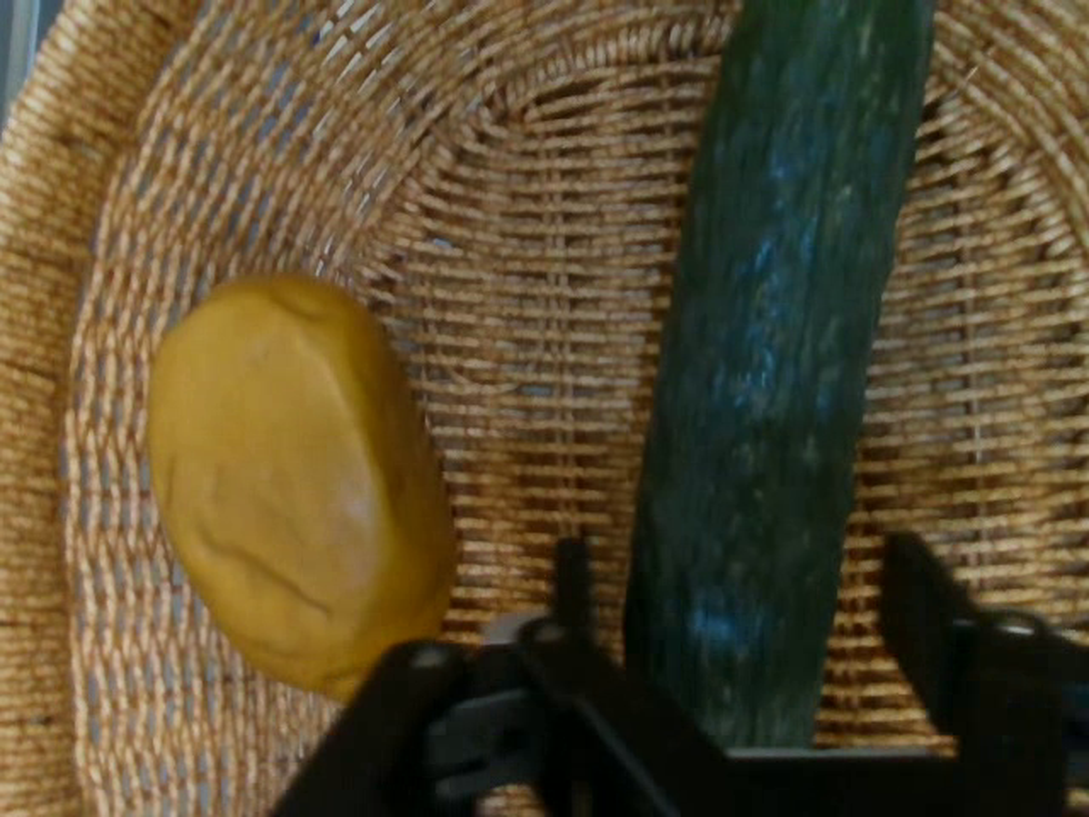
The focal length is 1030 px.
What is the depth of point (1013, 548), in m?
0.21
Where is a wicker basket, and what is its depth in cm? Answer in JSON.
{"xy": [473, 162], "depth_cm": 24.4}
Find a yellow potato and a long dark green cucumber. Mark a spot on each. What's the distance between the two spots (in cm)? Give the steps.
Yellow potato: pixel (296, 480), depth: about 19.8 cm
Long dark green cucumber: pixel (807, 148), depth: about 18.6 cm
Offset across the image: about 11.2 cm
Depth offset = 19.8 - 18.6 = 1.2 cm
Distance = sqrt(offset across the image^2 + depth offset^2) = sqrt(11.2^2 + 1.2^2) = 11.3 cm
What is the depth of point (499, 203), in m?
0.24
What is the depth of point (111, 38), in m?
0.20
